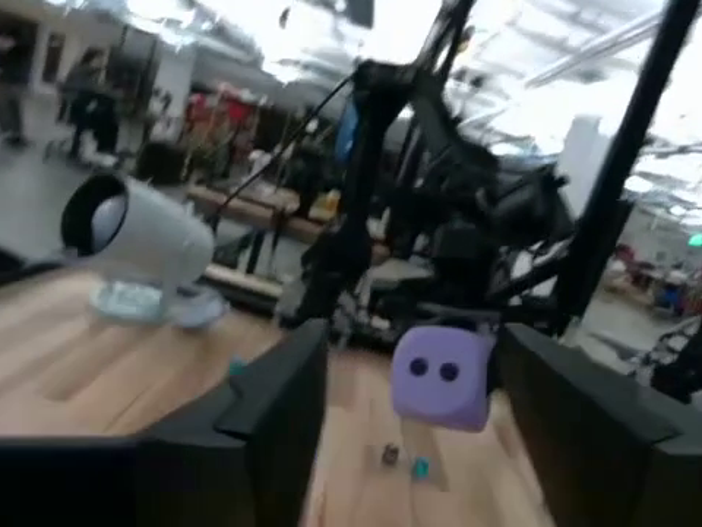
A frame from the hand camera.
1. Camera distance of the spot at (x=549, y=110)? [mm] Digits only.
3953
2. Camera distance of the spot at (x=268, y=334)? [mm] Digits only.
710
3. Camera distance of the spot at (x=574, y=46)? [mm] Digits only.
3798
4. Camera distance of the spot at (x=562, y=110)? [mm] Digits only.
3920
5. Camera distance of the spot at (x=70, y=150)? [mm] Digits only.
4074
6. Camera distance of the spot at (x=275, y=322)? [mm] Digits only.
755
